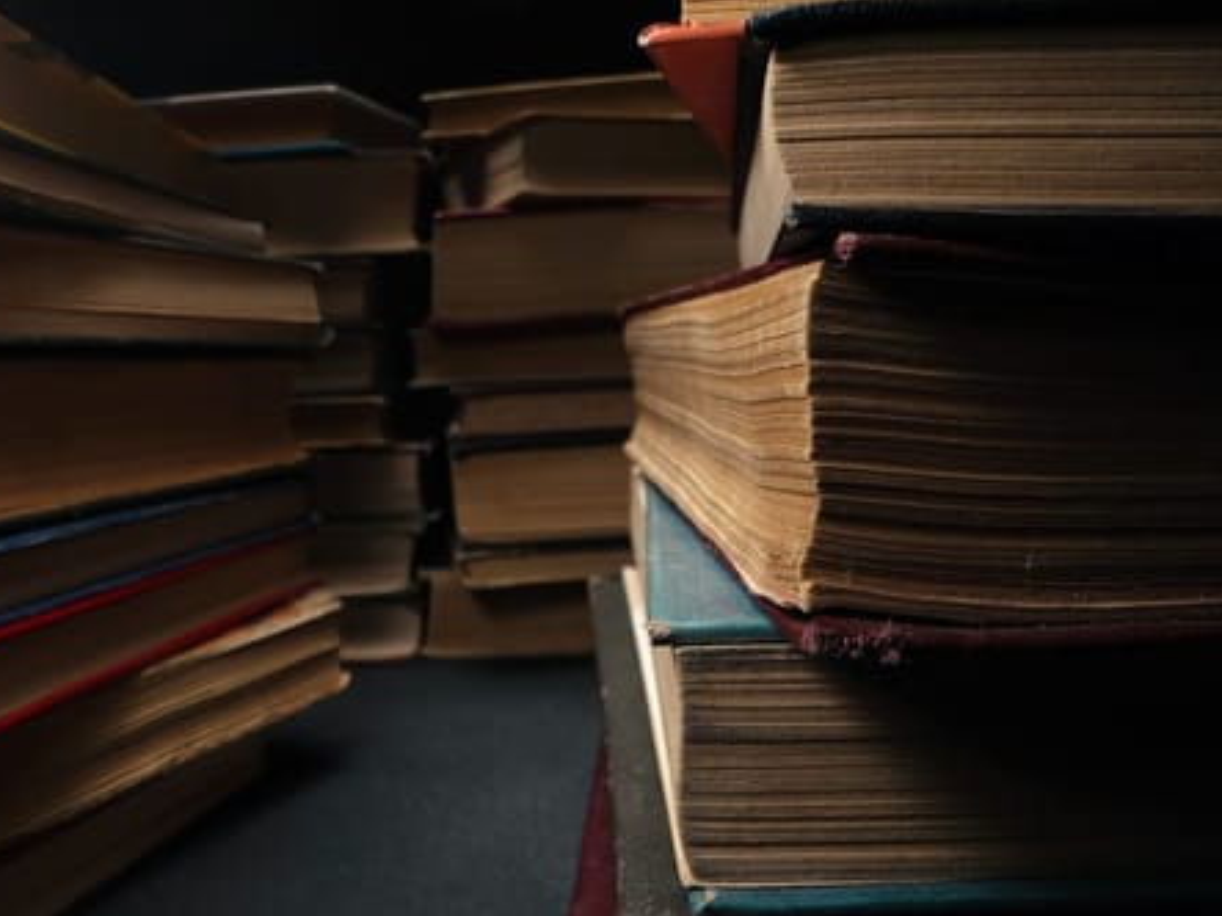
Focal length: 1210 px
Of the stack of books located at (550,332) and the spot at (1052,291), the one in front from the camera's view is the spot at (1052,291).
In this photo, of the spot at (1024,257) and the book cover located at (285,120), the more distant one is the book cover located at (285,120).
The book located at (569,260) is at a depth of 58 centimeters.
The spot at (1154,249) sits 27 centimeters from the camera.
